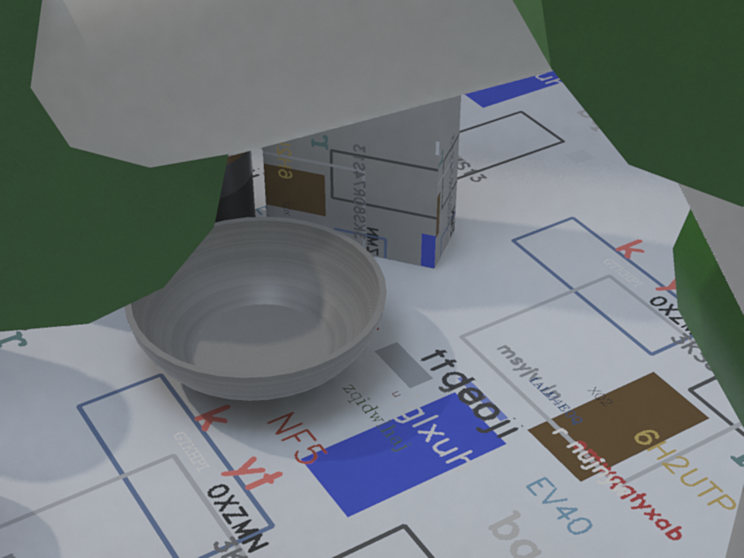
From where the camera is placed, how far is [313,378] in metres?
0.542

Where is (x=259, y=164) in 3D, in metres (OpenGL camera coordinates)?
(-0.064, 0.064, -0.728)

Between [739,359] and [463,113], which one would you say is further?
[463,113]

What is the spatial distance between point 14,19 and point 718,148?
147mm

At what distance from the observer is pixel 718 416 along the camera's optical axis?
564 millimetres

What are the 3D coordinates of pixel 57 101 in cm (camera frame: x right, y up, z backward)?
(-6.5, 3.7, -26.9)

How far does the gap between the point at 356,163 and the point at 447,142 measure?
45 millimetres

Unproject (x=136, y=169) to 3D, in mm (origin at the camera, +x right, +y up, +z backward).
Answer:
(-52, 24, -285)

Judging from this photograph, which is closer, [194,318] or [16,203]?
[16,203]

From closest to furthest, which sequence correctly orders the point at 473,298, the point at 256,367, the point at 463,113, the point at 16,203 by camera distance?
the point at 16,203 → the point at 256,367 → the point at 473,298 → the point at 463,113

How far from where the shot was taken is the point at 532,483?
532mm

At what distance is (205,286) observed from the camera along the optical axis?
617 millimetres

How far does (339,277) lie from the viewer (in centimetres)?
61.2

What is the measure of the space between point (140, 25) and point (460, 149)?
50.5 centimetres

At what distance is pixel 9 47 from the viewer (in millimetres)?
263

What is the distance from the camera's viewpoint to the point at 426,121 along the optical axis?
0.600 m

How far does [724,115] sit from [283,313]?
447mm

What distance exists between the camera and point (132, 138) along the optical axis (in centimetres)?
27.1

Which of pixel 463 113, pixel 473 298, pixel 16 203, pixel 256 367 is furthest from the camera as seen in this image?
pixel 463 113

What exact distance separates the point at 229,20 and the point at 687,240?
13.8cm

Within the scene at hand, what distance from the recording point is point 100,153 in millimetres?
280

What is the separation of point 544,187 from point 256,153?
164mm

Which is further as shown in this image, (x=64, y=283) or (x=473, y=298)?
(x=473, y=298)
